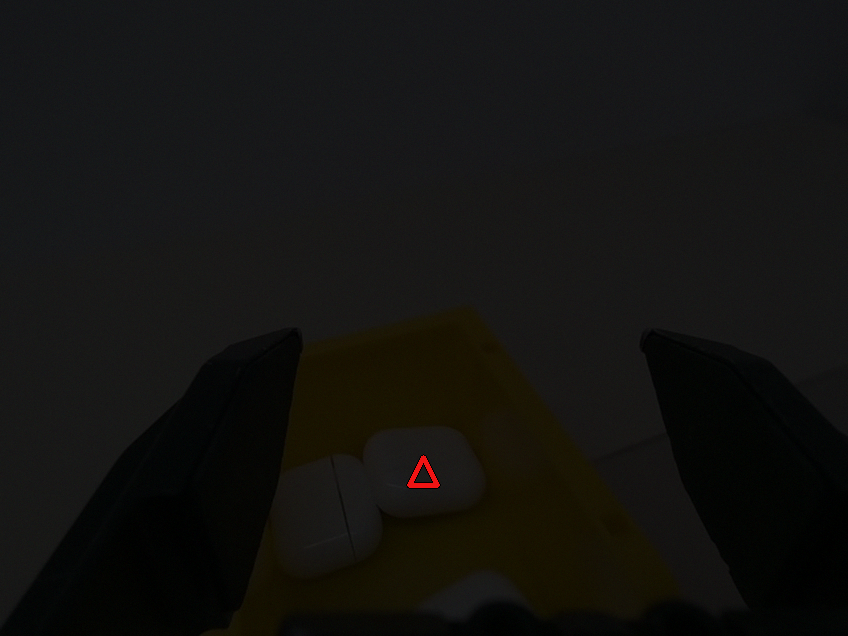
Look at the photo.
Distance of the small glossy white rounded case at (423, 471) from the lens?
21.1 centimetres
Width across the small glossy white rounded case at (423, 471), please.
4.6 centimetres
